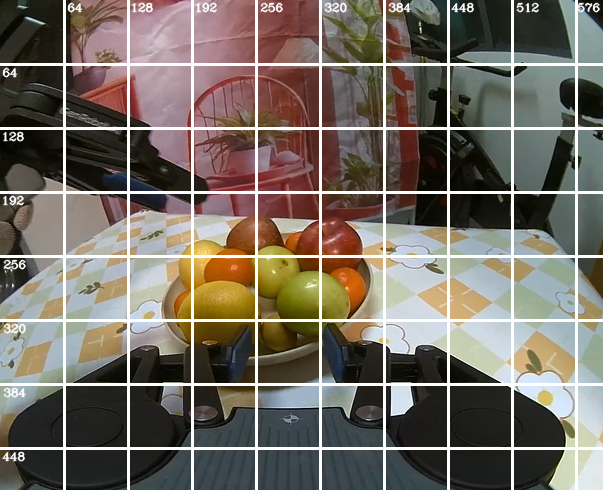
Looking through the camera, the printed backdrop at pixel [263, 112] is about 85.5 centimeters away.
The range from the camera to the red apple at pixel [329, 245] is 24.1 centimeters.
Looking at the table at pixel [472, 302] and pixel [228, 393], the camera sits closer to pixel [228, 393].
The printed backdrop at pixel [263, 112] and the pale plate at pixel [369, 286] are 80.3 centimeters apart.
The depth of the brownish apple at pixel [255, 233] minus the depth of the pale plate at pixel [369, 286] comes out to 4.8 centimeters.
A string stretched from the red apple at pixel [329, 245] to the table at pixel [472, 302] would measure 14.6 centimeters.
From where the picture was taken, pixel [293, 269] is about 25.0 centimeters away.
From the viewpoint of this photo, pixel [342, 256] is 23.8 centimeters away.
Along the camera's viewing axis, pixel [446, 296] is 24.2 centimeters out.
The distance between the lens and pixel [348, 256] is 23.9 centimeters.
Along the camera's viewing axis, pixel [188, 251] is 26.5 centimeters out.
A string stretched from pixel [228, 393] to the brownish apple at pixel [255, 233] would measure 15.5 centimeters.
